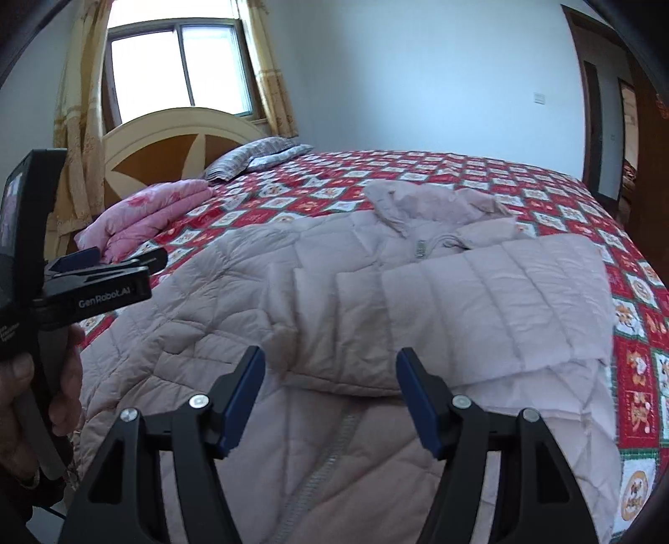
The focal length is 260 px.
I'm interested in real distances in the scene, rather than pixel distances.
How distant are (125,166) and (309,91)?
180.7 centimetres

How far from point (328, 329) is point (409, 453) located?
0.121 metres

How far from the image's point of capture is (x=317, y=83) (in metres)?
1.829

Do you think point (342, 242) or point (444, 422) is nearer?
point (444, 422)

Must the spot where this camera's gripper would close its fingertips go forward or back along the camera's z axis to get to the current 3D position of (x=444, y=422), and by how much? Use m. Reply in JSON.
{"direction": "back", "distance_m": 0.065}

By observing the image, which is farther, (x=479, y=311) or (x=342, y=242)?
(x=342, y=242)

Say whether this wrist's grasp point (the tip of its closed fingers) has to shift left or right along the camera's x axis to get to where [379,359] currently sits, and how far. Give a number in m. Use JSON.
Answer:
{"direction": "right", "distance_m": 0.037}

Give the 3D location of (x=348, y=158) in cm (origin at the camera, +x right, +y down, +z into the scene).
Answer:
(10.5, -62.2, 114.0)

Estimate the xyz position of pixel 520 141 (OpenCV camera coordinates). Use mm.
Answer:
(1504, -1122, 1318)

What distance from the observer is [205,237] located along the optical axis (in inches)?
22.99

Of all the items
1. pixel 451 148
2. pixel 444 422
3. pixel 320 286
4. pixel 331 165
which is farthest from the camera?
pixel 451 148

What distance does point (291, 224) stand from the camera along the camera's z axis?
1.316 feet

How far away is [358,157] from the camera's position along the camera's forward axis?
111.8cm

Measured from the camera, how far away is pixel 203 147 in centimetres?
128.2

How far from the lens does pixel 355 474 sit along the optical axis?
0.123 meters

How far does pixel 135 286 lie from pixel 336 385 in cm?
14.7

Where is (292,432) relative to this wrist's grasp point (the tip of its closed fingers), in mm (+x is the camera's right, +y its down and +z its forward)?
(-24, 61, 20)

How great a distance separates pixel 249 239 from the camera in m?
0.380

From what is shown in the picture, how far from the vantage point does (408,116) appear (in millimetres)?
1702

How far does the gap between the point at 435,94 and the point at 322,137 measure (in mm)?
1152

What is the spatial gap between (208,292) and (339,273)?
0.524 ft

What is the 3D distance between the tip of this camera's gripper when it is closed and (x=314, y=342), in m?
0.079

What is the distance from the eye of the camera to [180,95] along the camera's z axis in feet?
3.695

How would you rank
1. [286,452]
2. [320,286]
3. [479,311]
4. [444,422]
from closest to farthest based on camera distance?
[444,422], [286,452], [479,311], [320,286]

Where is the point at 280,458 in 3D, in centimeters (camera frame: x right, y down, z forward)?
(-2.9, 11.0, 13.5)

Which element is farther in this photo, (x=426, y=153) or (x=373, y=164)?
(x=426, y=153)

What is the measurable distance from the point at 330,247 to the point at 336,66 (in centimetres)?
230.0
